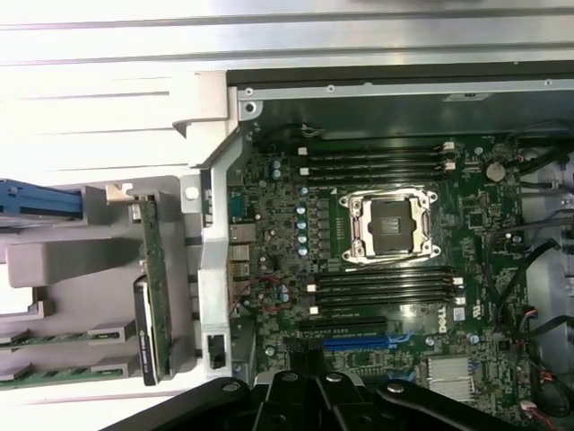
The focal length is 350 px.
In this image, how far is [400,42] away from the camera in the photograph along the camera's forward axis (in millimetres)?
384

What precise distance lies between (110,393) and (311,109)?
354mm

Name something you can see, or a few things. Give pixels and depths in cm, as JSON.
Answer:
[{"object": "upright expansion card", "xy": [157, 296], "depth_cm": 30.9}, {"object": "CPU socket", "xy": [390, 224], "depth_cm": 36.1}, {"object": "motherboard", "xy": [465, 233], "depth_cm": 36.5}]

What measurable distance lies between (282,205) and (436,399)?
0.28 meters

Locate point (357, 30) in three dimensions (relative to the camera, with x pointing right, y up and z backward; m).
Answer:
(0.078, 0.207, -0.383)

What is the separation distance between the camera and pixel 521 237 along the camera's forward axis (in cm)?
36.6

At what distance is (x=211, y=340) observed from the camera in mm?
209

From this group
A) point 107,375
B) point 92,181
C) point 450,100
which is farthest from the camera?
point 92,181

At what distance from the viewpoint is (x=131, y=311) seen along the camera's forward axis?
36.4cm

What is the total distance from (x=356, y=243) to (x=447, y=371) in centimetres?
15.9

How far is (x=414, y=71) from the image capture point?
0.707 ft

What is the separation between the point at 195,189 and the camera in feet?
0.74

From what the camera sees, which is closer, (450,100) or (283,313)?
(450,100)

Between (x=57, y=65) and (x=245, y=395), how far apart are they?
1.409 ft

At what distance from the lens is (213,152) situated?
0.21 meters

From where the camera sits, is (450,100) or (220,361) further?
(450,100)

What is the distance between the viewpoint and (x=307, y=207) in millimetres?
361

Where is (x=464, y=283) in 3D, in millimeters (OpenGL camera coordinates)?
(184, -66, -363)
